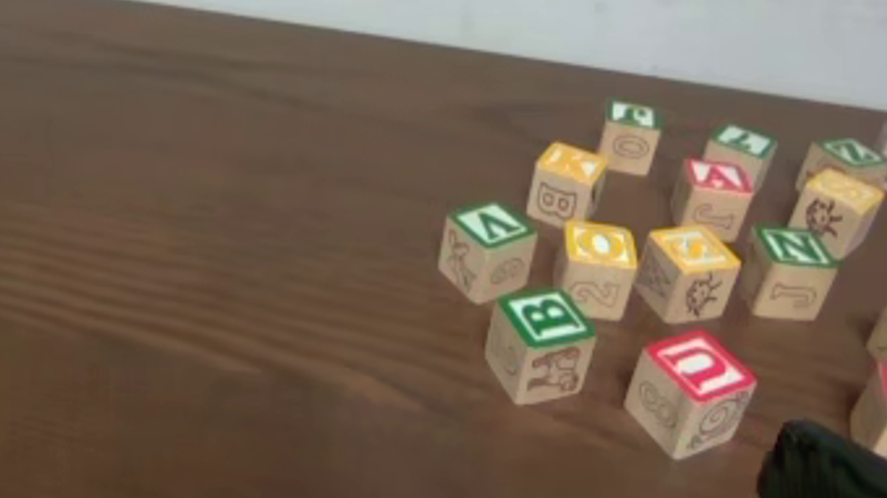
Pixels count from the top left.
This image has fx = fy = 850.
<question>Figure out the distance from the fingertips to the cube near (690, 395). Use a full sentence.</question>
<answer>Right now, the cube near (690, 395) is 23.7 cm from the gripper tips.</answer>
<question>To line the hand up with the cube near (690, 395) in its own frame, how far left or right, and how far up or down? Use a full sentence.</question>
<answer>The sideways and vertical offset from the gripper's axis to the cube near (690, 395) is 11.9 cm to the right and 12.8 cm down.</answer>
